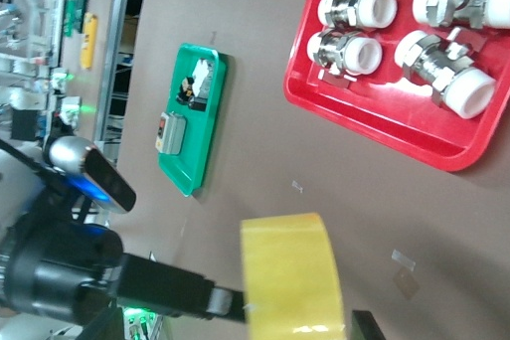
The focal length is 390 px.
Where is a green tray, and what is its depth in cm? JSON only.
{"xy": [183, 167], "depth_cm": 97.6}
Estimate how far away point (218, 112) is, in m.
0.844
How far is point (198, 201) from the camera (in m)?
0.898
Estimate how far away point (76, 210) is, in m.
0.308
